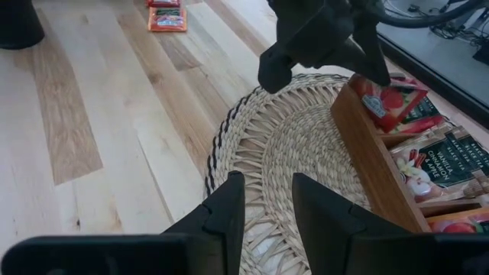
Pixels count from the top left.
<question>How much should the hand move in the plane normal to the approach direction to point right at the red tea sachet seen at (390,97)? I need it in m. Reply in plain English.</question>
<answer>0.147 meters right and 0.004 meters up in the gripper's own frame.</answer>
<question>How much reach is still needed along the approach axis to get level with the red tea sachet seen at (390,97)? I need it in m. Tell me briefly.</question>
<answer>About 0.173 meters along the axis.</answer>
